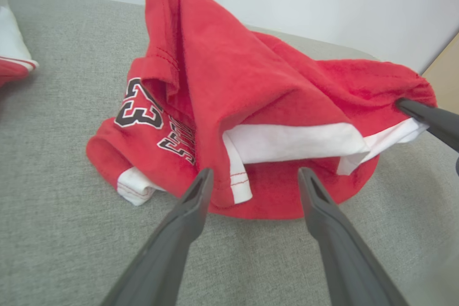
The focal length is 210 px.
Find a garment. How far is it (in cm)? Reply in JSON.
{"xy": [246, 110], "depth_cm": 10.5}
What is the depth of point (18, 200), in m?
0.108
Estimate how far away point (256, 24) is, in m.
0.520
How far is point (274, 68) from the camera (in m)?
0.114
